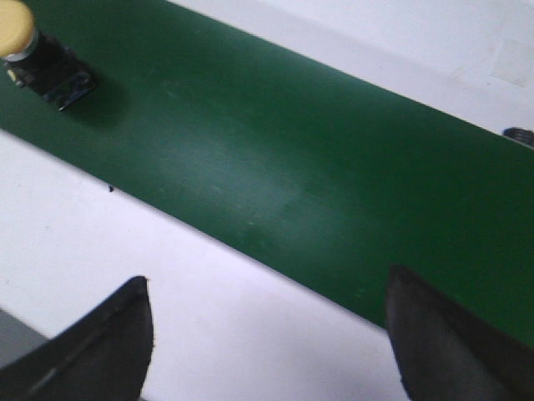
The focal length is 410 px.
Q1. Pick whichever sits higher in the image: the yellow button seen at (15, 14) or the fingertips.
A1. In the image, the yellow button seen at (15, 14) appears higher than the fingertips.

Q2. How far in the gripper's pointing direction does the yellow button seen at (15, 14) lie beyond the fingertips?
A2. Around 6.5 inches to go.

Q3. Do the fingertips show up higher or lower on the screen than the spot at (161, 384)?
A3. In the frame, the fingertips appear higher than the spot at (161, 384).

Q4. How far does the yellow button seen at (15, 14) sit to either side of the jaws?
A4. Roughly 5.9 inches to the left.

